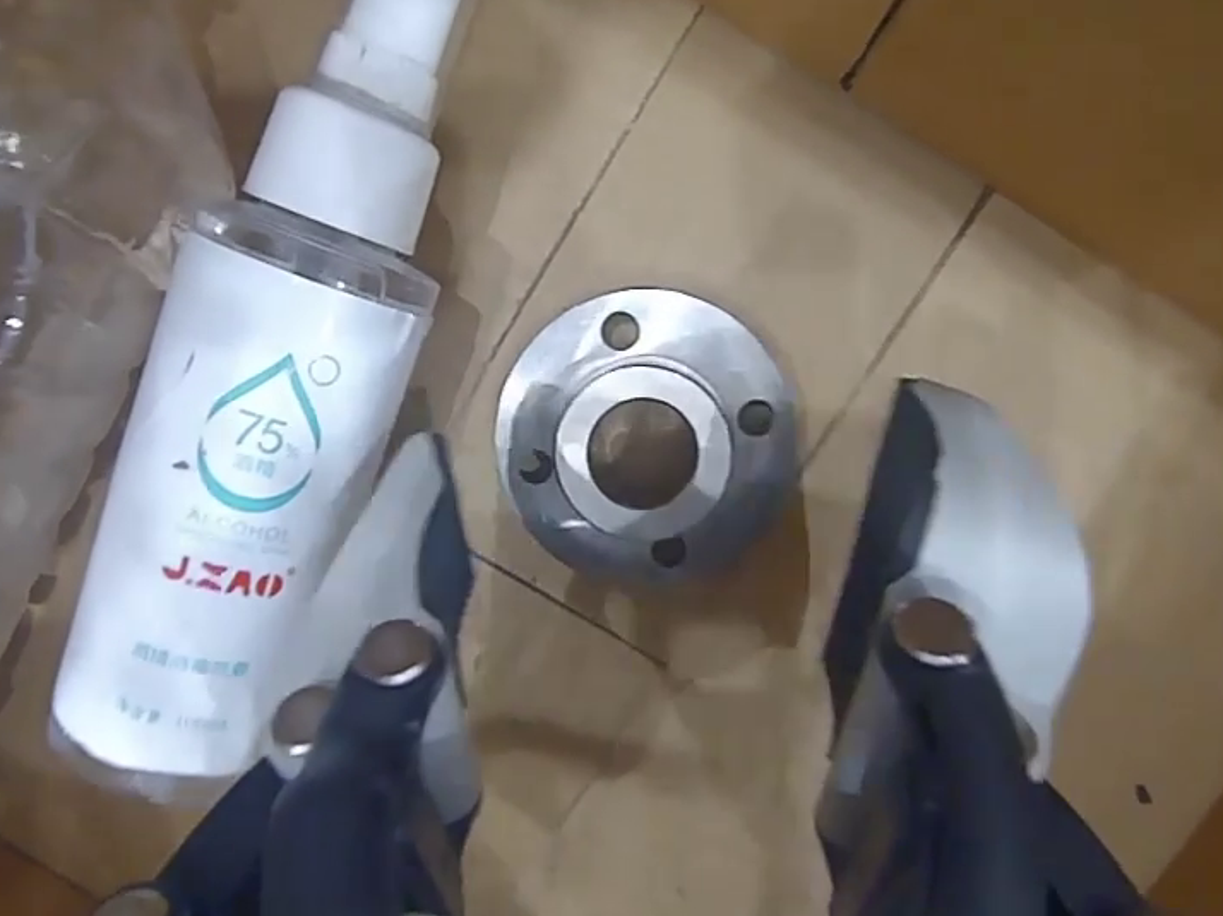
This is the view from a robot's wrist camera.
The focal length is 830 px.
How far from the bottle at (293, 322) is the round metal flange at (643, 423), in centimetres?
Answer: That's roughly 6.2 cm.
To grasp the round metal flange at (643, 423), what opening width is needed, in centimetres?
Answer: 5.5 cm
ok so the bottle at (293, 322) and the round metal flange at (643, 423), which one is further away from the camera in this shot
Answer: The round metal flange is farther.
